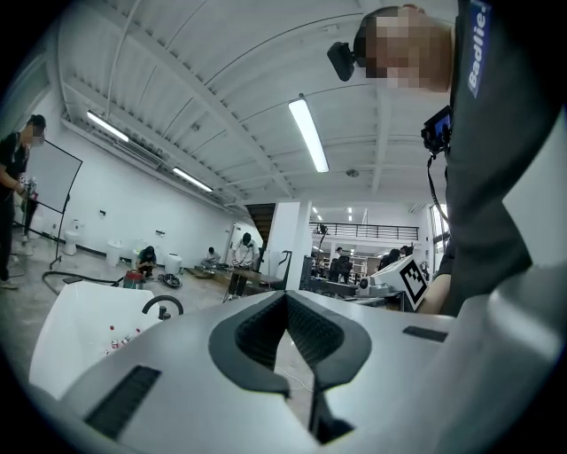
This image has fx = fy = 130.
[request] Tell me how far into the scene the surface at 342,231 sits, measured from the camera. Report lengths in m. Tell me briefly.
[reply] Close to 5.84m.
[request] Tell me how far into the scene the surface at 381,149 sits, measured from the camera. Report lengths in m. Tell me briefly.
[reply] Close to 1.47m.
[request] Tell me how far into the scene the surface at 221,184 sits, measured from the camera. Report lengths in m. Tell me briefly.
[reply] Close to 3.49m.
